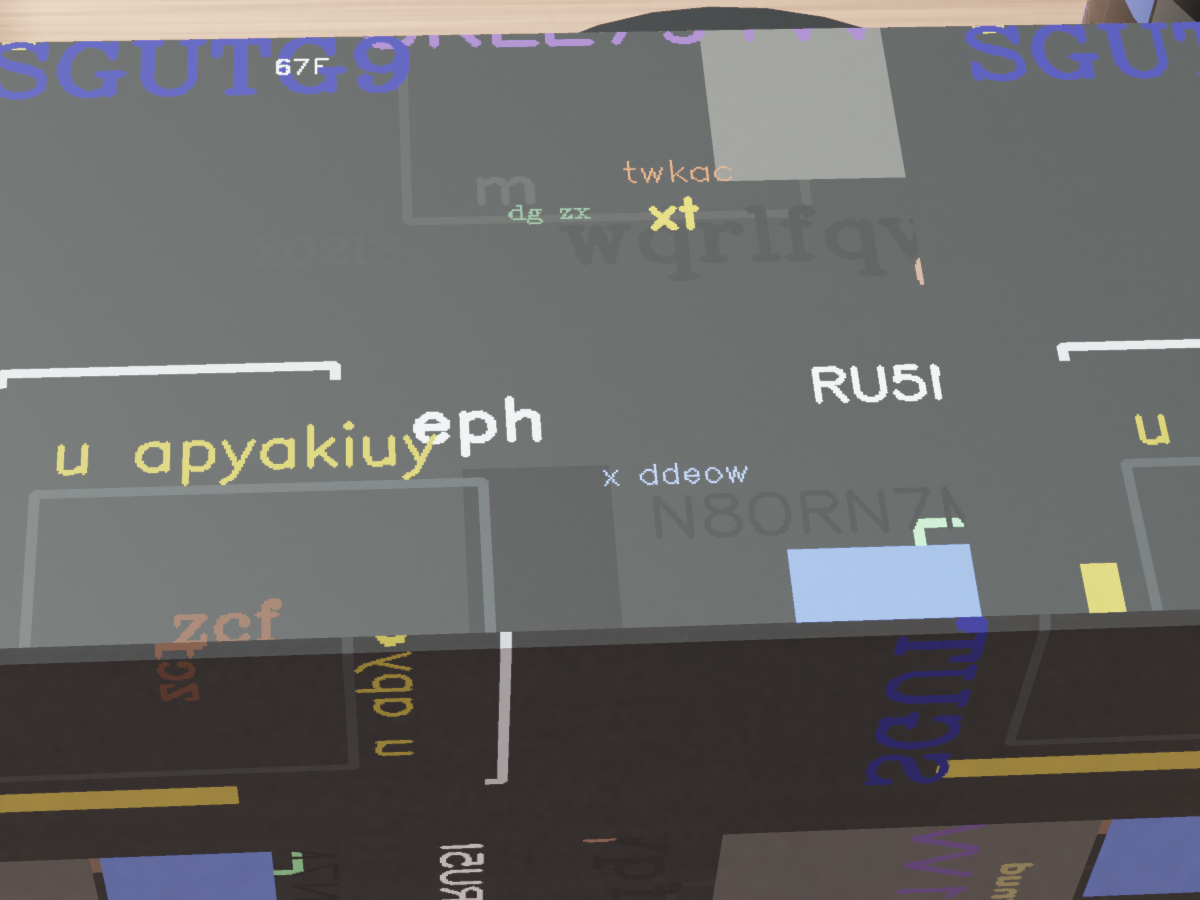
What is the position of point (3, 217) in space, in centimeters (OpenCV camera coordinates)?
(-4.5, -1.7, 21.1)

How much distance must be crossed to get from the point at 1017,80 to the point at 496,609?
6.5 centimetres

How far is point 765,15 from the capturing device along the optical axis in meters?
0.458

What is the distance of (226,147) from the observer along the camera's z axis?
21.7 centimetres

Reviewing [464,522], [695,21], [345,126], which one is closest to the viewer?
[464,522]

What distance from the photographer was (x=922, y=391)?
205mm

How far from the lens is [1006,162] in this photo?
0.219 m

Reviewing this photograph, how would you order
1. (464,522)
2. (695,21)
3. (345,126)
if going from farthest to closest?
(695,21), (345,126), (464,522)

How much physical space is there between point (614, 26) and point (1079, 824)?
25.9 centimetres

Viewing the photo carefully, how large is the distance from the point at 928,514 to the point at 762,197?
31 mm

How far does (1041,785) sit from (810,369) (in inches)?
1.44

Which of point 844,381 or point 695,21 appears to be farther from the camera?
point 695,21

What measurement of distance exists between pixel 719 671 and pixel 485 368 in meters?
0.029

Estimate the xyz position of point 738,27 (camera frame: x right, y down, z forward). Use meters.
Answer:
(0.022, -0.069, 0.456)

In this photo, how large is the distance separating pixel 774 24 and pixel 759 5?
0.235 feet

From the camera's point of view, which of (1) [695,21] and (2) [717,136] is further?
(1) [695,21]

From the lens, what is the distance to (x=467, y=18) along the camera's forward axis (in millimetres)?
521

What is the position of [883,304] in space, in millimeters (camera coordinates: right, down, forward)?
(21, -11, 210)

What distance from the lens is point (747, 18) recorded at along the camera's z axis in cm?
45.7

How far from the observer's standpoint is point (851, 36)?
0.227 meters

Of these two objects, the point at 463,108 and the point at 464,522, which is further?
the point at 463,108

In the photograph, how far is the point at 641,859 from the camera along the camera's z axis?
0.714 feet

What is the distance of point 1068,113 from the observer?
222 mm
